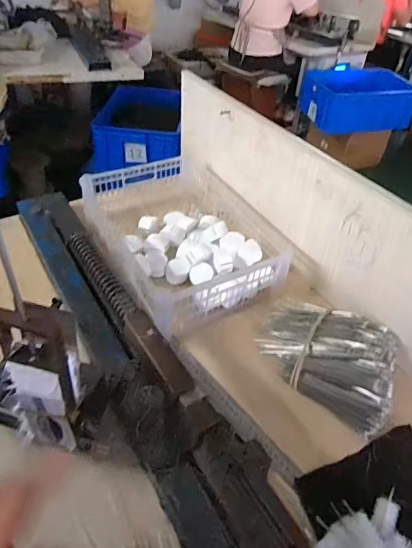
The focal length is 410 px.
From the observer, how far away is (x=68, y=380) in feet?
1.477

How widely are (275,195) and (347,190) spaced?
0.638 feet

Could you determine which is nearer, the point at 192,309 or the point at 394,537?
the point at 394,537

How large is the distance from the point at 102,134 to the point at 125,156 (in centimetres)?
15.0

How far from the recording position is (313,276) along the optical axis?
0.841 meters

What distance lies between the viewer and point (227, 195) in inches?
36.46

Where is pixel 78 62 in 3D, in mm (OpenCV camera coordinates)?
(-582, -962, 1796)

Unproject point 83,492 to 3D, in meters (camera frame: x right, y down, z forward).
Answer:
(-0.146, 0.257, 0.532)

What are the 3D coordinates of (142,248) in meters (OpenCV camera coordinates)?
(-0.131, -0.056, 0.857)

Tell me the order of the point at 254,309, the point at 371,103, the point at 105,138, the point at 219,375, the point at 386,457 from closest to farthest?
the point at 386,457, the point at 219,375, the point at 254,309, the point at 105,138, the point at 371,103

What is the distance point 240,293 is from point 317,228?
0.615 ft

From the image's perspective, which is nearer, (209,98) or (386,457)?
(386,457)

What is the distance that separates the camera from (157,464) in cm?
54.9

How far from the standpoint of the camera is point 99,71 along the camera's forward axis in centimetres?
181.8

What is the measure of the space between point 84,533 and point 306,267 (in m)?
0.568

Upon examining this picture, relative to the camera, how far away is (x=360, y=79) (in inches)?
98.09

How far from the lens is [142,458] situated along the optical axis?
0.561m

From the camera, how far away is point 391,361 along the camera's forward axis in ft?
2.178

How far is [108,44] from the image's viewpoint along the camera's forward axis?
2008 millimetres

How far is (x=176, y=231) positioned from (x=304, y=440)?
0.474 metres

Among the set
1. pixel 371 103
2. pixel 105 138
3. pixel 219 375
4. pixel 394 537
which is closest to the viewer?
pixel 394 537

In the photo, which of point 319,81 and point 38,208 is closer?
point 38,208

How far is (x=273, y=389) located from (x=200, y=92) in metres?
0.652
